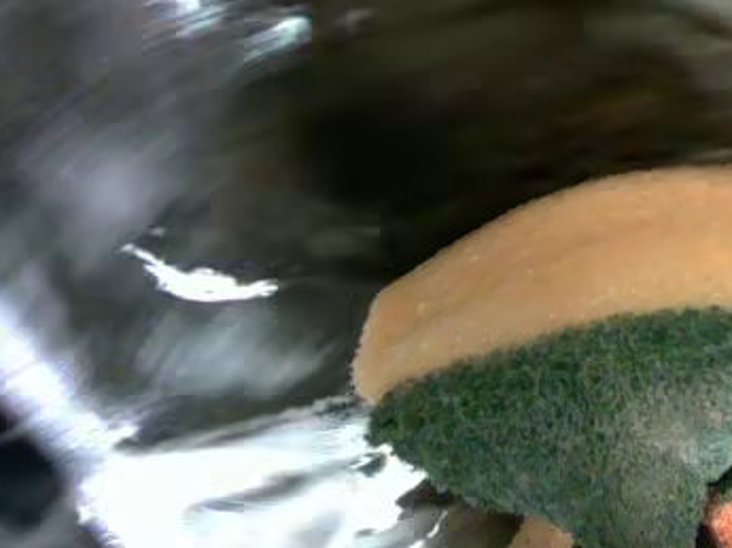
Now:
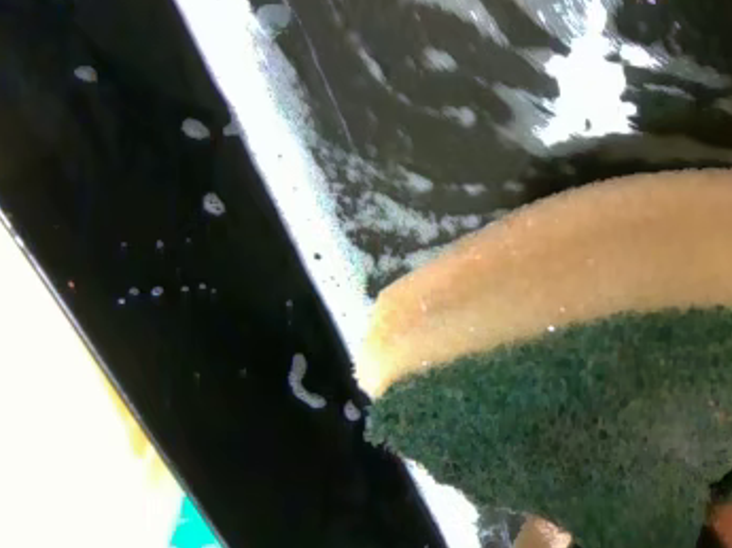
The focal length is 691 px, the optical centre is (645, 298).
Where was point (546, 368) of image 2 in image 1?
moved
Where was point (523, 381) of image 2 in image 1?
moved
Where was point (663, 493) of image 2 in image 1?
moved
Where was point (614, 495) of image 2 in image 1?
moved
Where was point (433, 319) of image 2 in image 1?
moved
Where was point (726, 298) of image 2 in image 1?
moved
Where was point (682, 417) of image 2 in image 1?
moved
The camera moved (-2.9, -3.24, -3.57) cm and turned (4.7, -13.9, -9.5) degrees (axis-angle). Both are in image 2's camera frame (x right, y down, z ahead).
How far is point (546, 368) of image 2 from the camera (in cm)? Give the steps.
Same point in image 1: it moved, so can't triangulate
Estimated depth ≈ 7.3 cm
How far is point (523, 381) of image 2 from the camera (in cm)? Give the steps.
Same point in image 1: it moved, so can't triangulate
Estimated depth ≈ 7.3 cm
